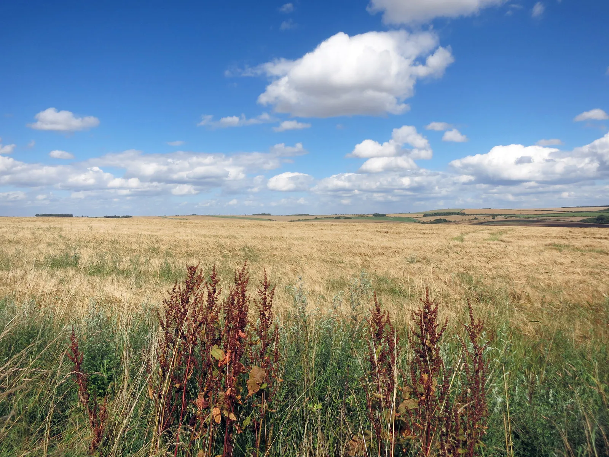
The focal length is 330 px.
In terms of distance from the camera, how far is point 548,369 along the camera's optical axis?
370 cm

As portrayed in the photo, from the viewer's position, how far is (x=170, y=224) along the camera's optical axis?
5088cm

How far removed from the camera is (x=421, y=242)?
2414 centimetres

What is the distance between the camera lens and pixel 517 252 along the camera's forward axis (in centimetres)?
1789

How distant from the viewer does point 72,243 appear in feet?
60.5

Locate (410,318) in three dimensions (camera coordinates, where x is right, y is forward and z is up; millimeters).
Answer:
(1505, 4746, -1283)

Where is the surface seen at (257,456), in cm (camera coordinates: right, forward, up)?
(-29, 207, -141)

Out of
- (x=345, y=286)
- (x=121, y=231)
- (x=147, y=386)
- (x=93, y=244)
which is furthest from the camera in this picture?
(x=121, y=231)

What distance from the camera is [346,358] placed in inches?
132

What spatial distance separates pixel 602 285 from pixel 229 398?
9.88 m

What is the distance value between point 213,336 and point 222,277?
702 centimetres

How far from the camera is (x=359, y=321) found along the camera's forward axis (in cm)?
456

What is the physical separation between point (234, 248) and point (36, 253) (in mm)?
8760

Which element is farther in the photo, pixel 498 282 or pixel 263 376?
pixel 498 282

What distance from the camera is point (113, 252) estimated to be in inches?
605

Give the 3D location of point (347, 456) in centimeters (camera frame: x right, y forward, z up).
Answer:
(30, 229, -157)

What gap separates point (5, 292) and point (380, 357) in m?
6.66

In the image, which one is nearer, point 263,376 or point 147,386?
point 263,376

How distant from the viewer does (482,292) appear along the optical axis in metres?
7.84

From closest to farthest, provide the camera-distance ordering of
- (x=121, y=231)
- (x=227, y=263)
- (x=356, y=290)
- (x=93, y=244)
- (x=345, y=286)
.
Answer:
(x=356, y=290), (x=345, y=286), (x=227, y=263), (x=93, y=244), (x=121, y=231)

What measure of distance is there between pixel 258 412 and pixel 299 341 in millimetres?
1531

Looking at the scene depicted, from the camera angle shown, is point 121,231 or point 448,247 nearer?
point 448,247

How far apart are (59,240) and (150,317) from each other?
20296 millimetres
